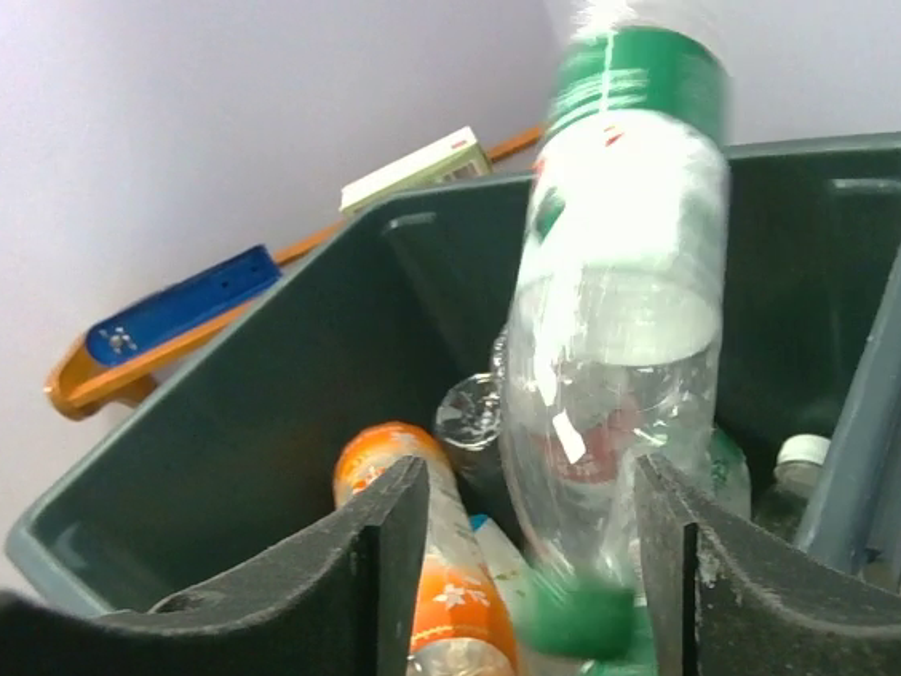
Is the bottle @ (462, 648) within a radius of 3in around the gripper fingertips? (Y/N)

N

